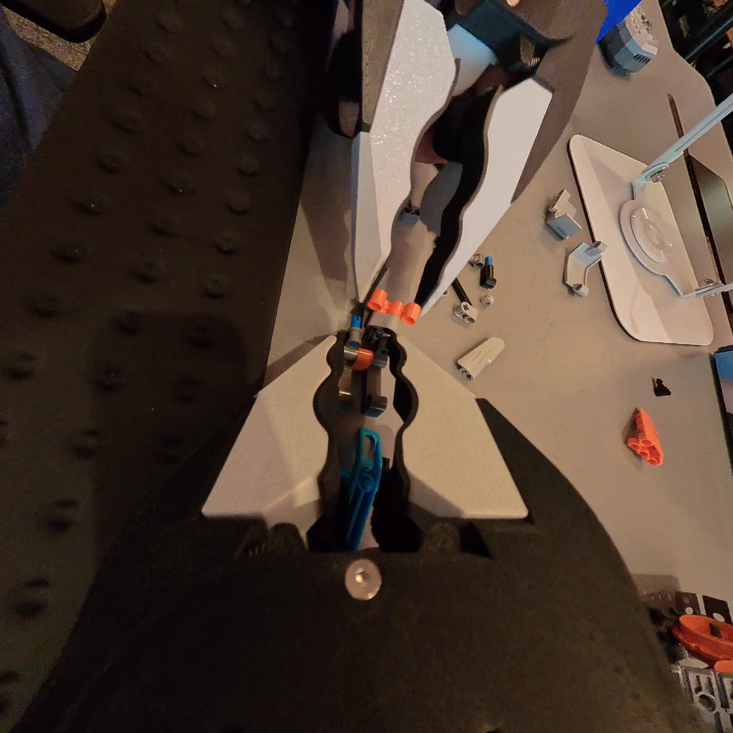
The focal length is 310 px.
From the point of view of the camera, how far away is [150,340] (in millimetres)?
115

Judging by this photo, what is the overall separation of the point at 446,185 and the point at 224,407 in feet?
0.50

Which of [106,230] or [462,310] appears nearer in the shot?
[106,230]

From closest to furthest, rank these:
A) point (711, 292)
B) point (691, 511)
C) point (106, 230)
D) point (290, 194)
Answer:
point (106, 230)
point (290, 194)
point (691, 511)
point (711, 292)

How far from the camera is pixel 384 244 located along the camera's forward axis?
0.13 metres

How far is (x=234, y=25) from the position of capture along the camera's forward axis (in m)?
0.16

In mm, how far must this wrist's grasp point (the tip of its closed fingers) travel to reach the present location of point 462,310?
77

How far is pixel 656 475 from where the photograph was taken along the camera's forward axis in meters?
0.24

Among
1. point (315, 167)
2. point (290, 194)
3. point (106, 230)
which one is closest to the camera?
point (106, 230)

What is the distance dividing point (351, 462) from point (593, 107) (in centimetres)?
48.9

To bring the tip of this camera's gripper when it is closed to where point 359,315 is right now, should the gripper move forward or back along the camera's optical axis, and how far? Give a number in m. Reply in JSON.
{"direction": "forward", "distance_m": 0.020}

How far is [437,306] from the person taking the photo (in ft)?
0.65

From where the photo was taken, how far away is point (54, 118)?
0.12m

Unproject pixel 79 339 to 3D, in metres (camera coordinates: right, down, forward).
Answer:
(-0.099, -0.009, 0.107)

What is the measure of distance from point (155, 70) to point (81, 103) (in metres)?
0.04

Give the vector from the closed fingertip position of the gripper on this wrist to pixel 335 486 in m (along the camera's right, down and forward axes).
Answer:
(-0.008, 0.045, -0.076)

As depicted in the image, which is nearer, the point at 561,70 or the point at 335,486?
the point at 335,486

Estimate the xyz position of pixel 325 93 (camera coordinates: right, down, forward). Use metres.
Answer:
(-0.025, -0.167, 0.188)

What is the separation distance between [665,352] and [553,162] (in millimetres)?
211

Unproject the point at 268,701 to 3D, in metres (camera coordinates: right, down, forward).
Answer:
(-0.012, 0.041, 0.038)

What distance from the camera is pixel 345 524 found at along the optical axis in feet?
0.45

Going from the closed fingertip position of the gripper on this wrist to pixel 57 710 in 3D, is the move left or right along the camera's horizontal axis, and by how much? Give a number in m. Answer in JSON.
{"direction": "left", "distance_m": 0.041}

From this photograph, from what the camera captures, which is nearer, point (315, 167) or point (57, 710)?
point (57, 710)

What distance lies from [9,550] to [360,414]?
126 mm

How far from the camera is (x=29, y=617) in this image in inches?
3.40

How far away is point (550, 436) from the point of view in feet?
0.69

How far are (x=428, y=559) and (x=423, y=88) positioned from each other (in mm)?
147
